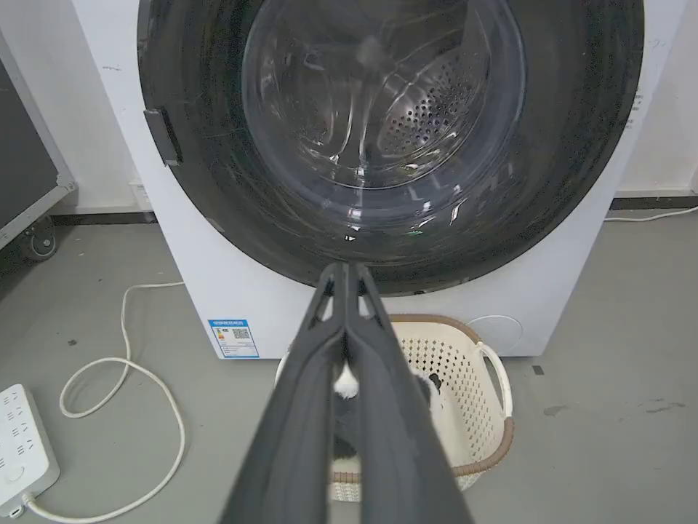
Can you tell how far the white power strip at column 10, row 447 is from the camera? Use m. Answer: 0.579 m
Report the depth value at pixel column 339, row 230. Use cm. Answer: 46.8 cm
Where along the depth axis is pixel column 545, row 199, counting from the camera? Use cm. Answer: 39.3 cm
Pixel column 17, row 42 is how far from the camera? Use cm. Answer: 83.9 cm
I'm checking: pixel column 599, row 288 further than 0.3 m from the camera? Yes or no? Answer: Yes
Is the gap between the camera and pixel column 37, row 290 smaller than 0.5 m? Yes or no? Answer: No
